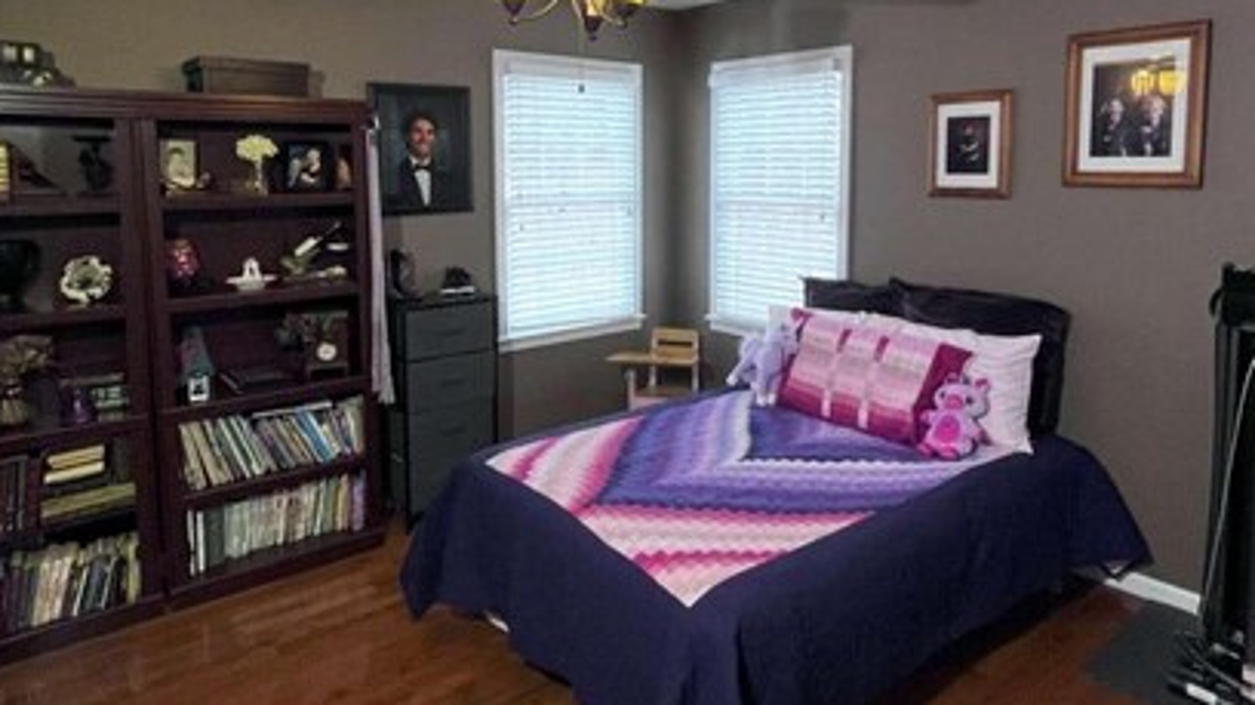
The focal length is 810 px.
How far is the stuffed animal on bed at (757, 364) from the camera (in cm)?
330.1
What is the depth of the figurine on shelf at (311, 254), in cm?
333.6
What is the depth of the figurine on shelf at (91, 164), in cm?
277.0
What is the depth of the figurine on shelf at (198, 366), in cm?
300.0
